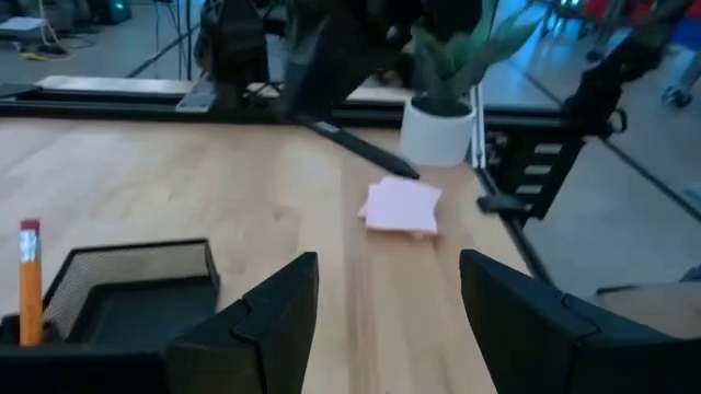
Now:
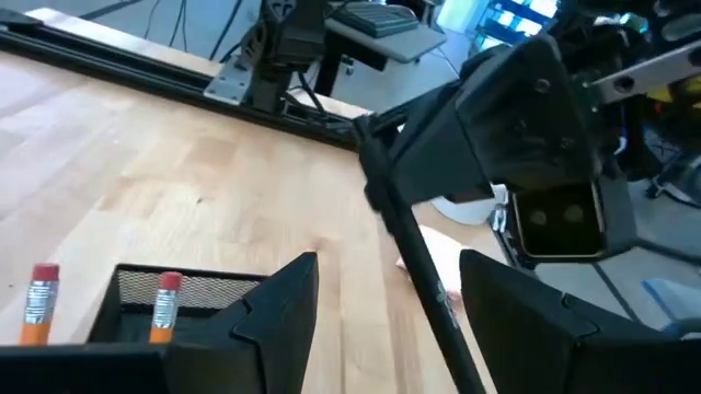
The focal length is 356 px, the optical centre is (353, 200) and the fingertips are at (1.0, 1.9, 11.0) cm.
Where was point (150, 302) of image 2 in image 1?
[114, 281]
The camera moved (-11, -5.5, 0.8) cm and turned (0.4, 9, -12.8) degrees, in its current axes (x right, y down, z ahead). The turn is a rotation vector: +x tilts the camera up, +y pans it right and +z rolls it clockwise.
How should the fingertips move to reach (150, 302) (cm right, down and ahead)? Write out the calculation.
Same point in image 1: (114, 281)
Lens distortion: small
Without the rotation = (114, 281) rotated by (-0.4, -9, 12.8) degrees = (8, 225)
Disparity in x = 8 - 150 = -142 px
Pixels from centre = 8 - 353 = -345 px
Depth = (focal length * move right - pixels from centre * move ahead) / disparity = (356 * (-11) - (-345) * 0.8) / (-142) = (-3916 - (-276)) / (-142) = -3640 / (-142) = 25.6 cm
Right of the camera = (x - centre x) * depth / focal length = (150 - 353) * 25.6 / 356 = -14.6 cm
Down from the camera = (y - centre y) * depth / focal length = (302 - 200) * 25.6 / 356 = 7.3 cm
From the fingertips = (right, down, depth) - fingertips = (-14.6, 7.3, 25.6) - (1.0, 1.9, 11.0) = (-15.6, 5.4, 14.6) cm
Is that point where the fingertips would close? no
